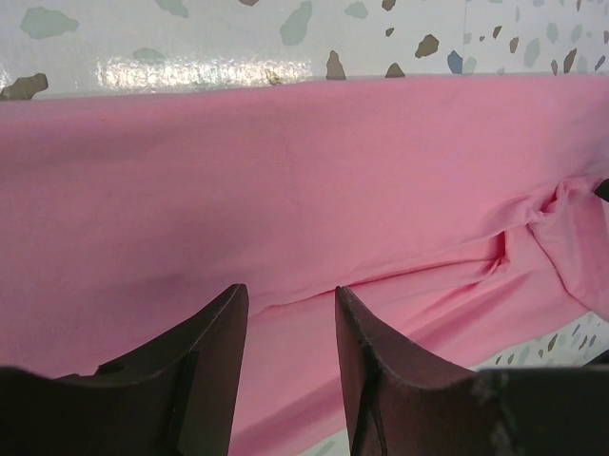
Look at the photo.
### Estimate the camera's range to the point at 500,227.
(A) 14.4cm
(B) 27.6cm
(B)

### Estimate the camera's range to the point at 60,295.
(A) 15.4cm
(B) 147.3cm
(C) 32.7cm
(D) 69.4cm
(A)

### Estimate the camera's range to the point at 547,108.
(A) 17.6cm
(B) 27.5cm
(B)

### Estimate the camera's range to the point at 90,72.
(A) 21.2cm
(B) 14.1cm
(B)

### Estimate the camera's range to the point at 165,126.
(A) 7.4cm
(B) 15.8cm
(B)

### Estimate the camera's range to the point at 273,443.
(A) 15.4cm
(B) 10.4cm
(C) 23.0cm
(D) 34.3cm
(C)

